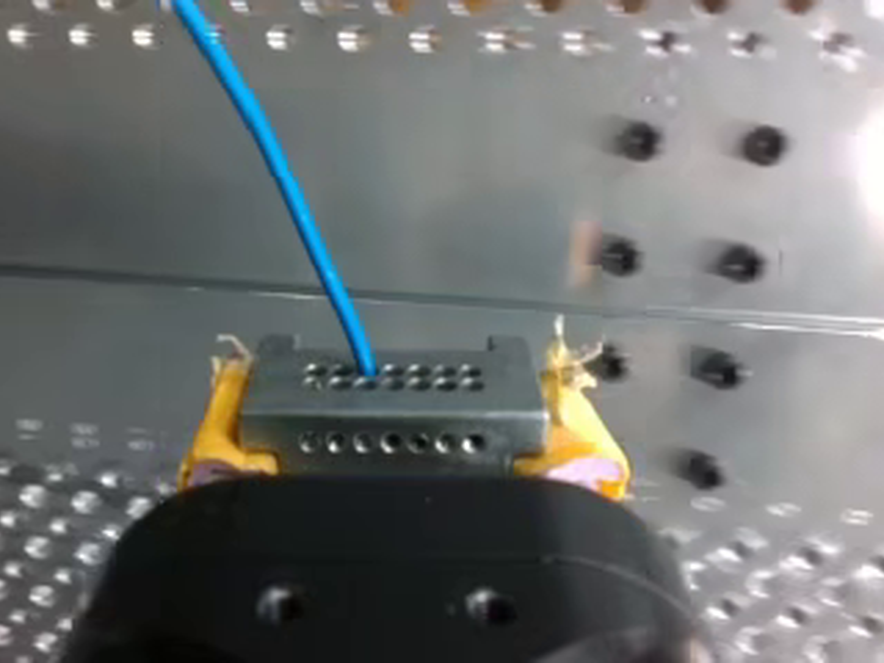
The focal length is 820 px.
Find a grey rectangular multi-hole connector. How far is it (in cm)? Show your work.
Pixel: (446, 415)
Edge pixels: (244, 406), (542, 406)
Span in the image = 542 - 244 = 298 px
Physical span ≈ 4.2 cm
Distance from the camera = focal length × physical span / span in the image = 820 × 4.2 / 298 = 11.6 cm
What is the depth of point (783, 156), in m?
0.21
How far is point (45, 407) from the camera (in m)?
0.28
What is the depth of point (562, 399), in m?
0.13
